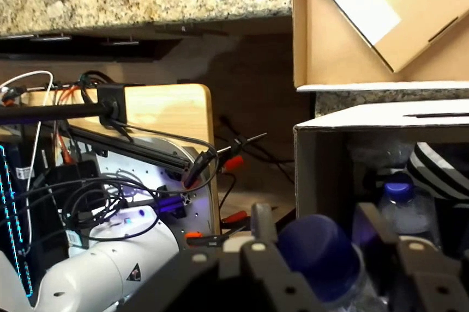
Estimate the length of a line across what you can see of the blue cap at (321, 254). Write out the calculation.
True size: about 3.4 cm
Edges: (291, 222), (351, 286)
Size in pixels = sqrt((351 - 291)^2 + (286 - 222)^2) = 88 px
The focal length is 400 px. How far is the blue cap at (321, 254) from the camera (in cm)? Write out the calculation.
Depth = focal length * true size / size in pixels = 400 * 3.4 / 88 = 15.5 cm
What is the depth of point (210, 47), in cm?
179.4
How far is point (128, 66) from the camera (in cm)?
204.2
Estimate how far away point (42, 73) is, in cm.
103.1
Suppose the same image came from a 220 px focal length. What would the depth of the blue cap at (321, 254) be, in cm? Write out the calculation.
Depth = focal length * true size / size in pixels = 220 * 3.4 / 88 = 8.5 cm
